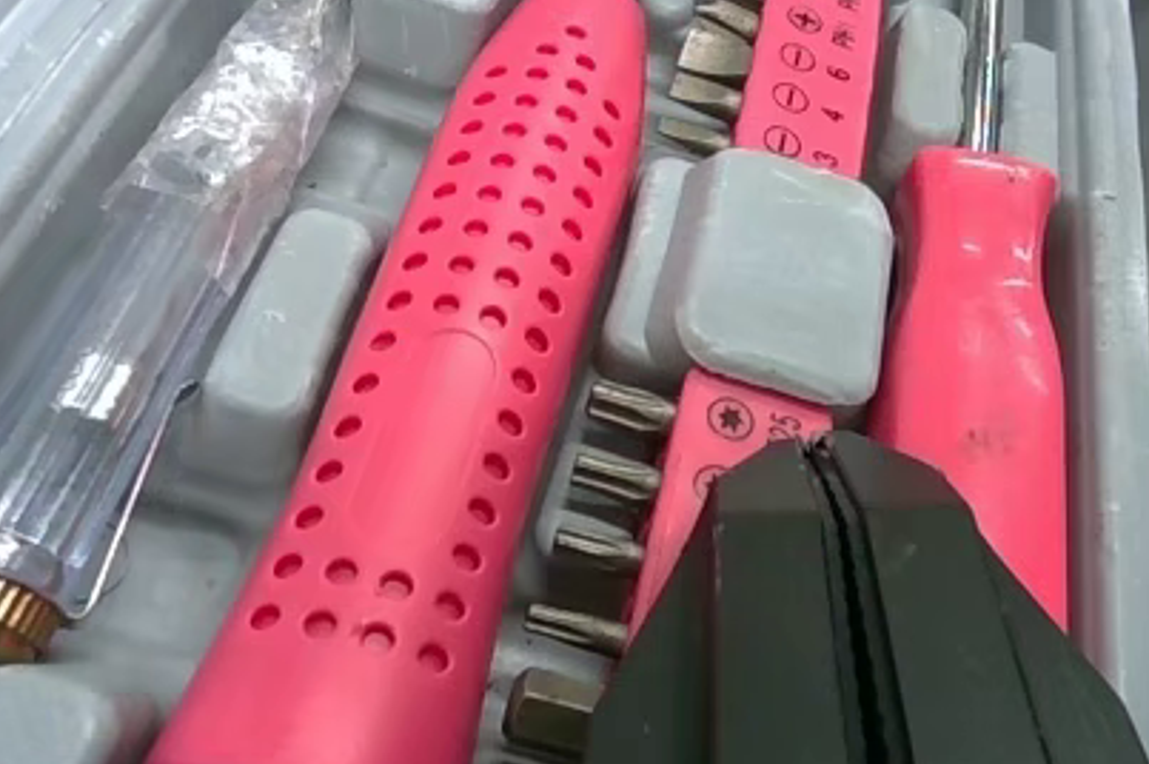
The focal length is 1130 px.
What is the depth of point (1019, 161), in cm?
14.0
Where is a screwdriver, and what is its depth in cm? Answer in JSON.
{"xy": [973, 394], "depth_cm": 11.8}
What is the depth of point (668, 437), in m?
0.111
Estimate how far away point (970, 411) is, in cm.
11.7
